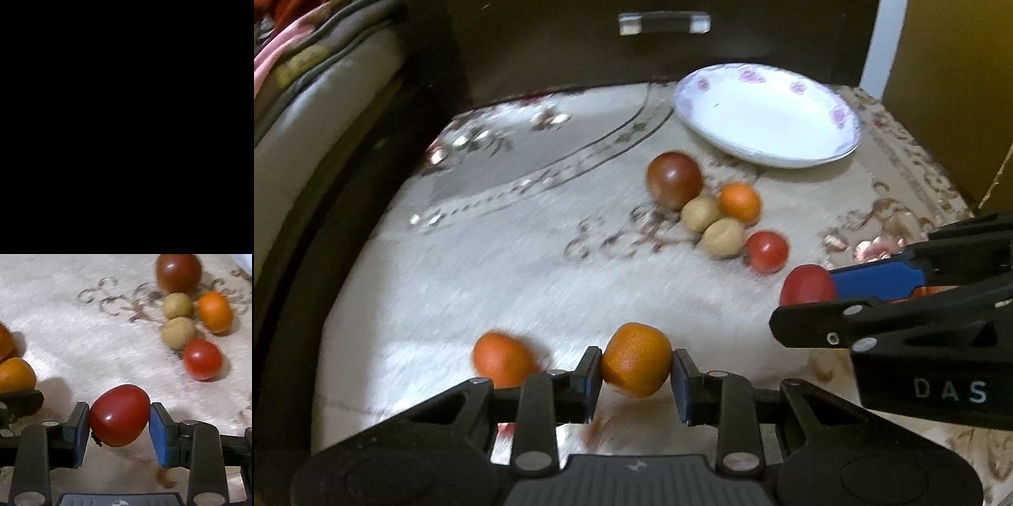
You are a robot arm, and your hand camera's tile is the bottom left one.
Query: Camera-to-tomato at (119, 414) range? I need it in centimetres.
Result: 13.1
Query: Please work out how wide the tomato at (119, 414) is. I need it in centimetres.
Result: 2.6
